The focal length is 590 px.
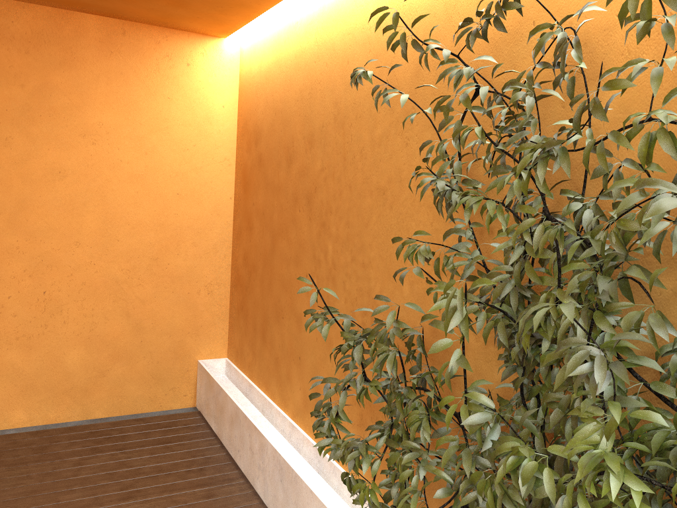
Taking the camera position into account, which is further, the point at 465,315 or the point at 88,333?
the point at 88,333

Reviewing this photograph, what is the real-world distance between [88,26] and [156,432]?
2970mm

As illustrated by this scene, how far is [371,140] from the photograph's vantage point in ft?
9.48

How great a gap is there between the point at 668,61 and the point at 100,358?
430 cm

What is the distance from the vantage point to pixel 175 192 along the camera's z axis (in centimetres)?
459

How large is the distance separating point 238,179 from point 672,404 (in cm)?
383

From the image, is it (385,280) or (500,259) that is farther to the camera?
(385,280)

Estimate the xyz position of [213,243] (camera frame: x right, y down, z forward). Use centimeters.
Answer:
(-102, -8, 479)

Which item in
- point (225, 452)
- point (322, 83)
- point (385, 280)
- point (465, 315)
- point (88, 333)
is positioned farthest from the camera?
point (88, 333)

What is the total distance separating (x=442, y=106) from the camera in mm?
2035

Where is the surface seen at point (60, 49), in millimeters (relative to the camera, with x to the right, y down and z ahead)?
(-1946, -1428, 4105)

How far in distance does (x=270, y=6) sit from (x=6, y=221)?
234 centimetres

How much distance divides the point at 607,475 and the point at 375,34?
7.56 feet

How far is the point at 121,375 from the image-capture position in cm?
458

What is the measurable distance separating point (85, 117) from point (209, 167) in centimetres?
96

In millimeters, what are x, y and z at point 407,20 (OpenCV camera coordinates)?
(308, -1039, 2614)

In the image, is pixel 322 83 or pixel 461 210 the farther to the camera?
pixel 322 83

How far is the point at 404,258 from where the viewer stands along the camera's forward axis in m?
2.02

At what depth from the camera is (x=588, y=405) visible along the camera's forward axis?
1.15 meters

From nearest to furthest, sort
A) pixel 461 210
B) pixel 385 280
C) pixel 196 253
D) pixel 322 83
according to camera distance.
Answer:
pixel 461 210, pixel 385 280, pixel 322 83, pixel 196 253

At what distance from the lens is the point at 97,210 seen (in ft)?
14.3

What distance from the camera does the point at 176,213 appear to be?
462 cm

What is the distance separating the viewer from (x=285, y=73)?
152 inches
